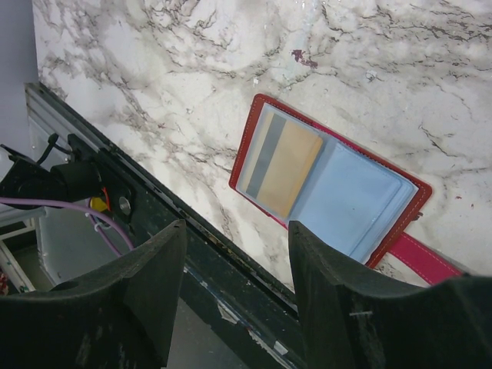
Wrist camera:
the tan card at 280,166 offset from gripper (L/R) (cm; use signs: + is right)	3.5
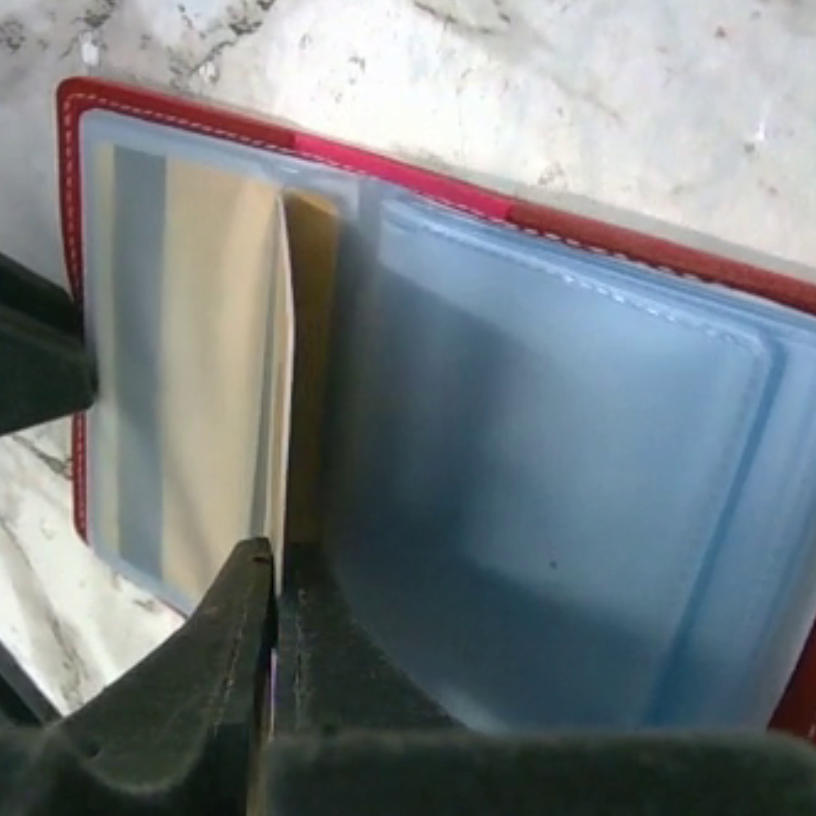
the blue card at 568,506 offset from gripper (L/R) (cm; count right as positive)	3.8
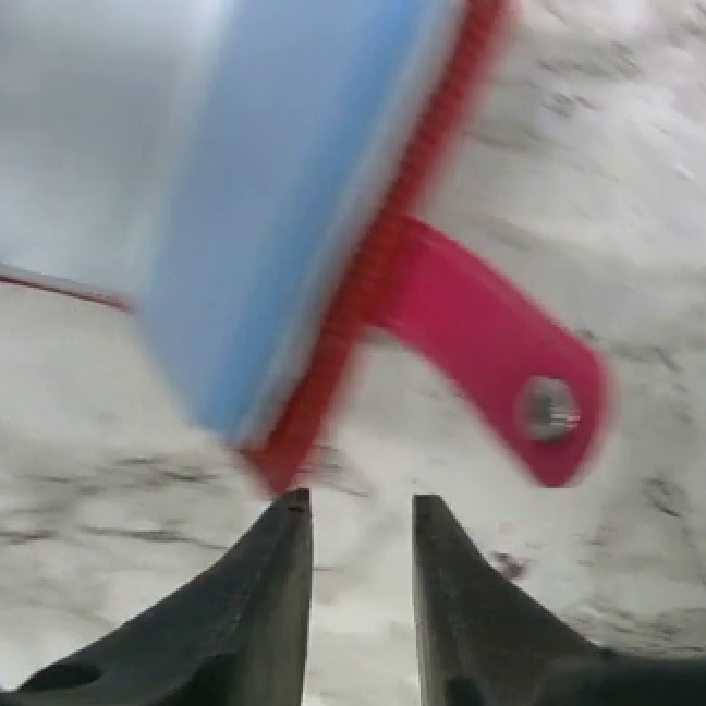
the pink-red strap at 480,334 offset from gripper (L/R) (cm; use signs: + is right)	2.0
